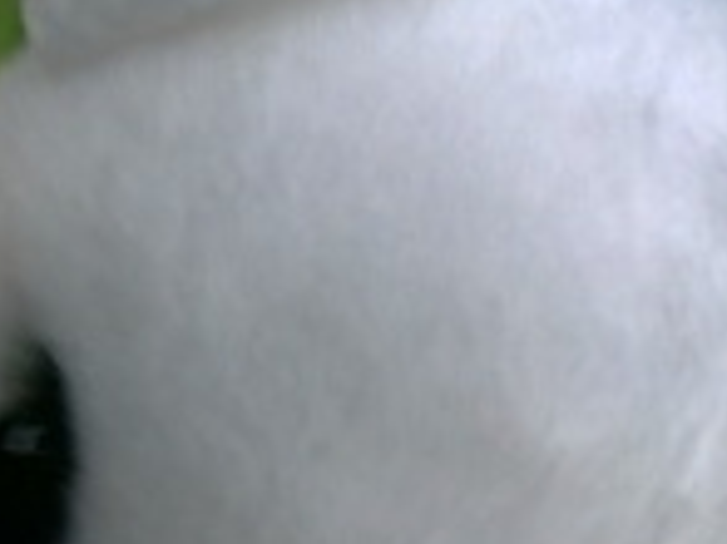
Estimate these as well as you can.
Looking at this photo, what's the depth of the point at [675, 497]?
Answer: 6.7 cm.
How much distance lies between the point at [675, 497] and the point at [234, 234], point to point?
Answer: 3.7 cm.
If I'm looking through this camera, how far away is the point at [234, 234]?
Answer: 8.3 cm.
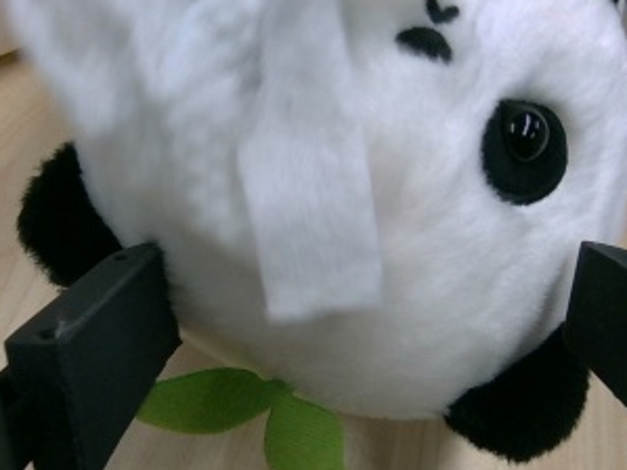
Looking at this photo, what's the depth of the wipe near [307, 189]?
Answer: 7.3 cm.
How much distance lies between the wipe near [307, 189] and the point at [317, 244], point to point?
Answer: 0.9 cm.
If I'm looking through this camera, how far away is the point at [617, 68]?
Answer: 8.6 cm.
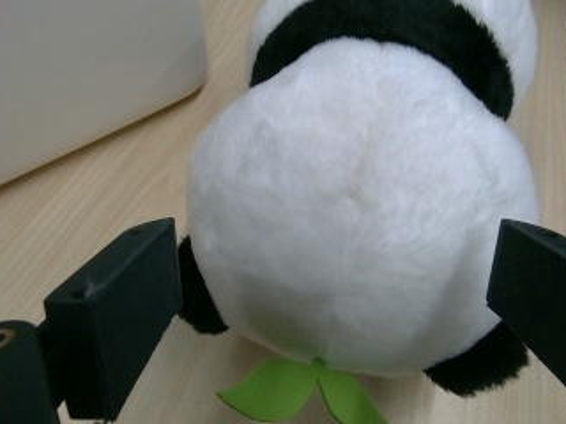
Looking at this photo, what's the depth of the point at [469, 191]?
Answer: 10.9 cm.
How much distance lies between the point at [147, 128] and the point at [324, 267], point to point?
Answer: 20.9 cm.
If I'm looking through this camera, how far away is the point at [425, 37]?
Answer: 13.9 cm.
